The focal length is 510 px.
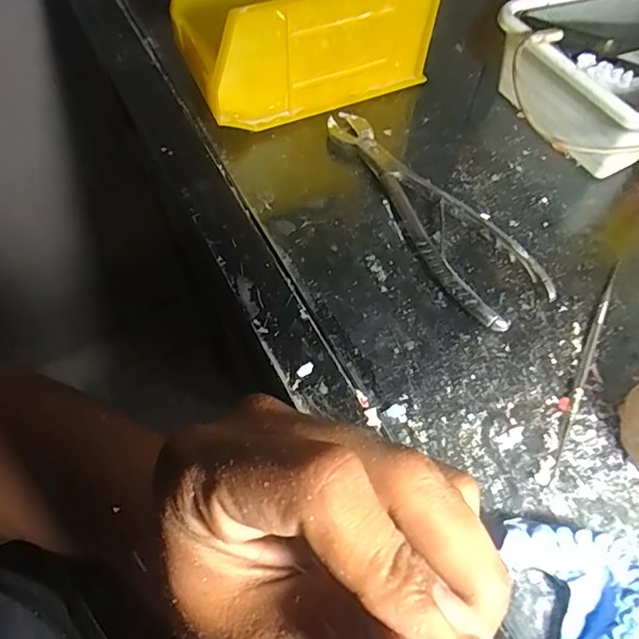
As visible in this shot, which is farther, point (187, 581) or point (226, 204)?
point (226, 204)

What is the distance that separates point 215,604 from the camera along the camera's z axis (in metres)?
0.139

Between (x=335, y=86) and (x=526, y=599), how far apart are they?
0.341m

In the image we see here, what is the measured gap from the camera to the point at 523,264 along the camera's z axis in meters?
0.311

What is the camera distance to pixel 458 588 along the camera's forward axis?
4.61 inches

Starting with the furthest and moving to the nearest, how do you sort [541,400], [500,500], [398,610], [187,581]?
[541,400], [500,500], [187,581], [398,610]

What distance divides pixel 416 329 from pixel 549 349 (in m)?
0.077

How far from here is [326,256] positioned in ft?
1.060

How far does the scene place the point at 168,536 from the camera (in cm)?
13.6

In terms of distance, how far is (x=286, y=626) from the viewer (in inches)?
5.29

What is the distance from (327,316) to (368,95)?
0.633 ft

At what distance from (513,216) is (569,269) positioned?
50mm

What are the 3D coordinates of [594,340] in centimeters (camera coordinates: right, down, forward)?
(15.9, 1.2, 29.5)

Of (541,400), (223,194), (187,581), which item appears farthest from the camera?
(223,194)

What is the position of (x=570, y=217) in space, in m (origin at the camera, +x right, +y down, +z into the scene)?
(0.169, -0.069, 0.342)

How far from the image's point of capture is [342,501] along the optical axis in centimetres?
11.1

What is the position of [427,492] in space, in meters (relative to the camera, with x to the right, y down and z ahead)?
(0.026, 0.042, 0.123)

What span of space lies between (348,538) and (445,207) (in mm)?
267

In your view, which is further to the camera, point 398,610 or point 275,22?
point 275,22

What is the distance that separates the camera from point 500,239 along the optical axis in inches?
12.60

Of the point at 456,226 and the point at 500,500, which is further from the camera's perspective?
the point at 456,226

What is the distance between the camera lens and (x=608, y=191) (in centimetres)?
36.1

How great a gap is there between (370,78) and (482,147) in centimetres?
9.8
